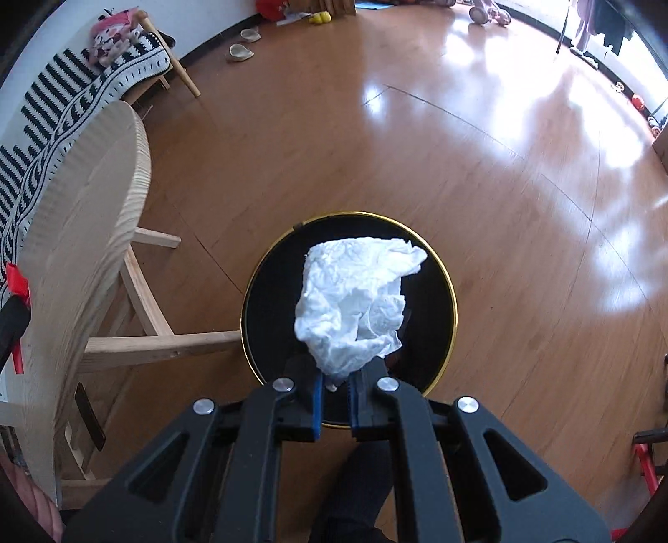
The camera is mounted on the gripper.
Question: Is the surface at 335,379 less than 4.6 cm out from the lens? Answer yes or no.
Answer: no

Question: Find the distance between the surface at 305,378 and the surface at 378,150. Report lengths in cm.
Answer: approx. 67.1 cm

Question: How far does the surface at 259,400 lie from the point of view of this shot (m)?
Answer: approx. 0.070 m

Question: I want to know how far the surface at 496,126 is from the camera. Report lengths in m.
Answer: approx. 0.599 m

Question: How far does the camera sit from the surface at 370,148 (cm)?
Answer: approx. 63.5 cm

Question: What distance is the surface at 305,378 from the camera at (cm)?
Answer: approx. 8.3 cm

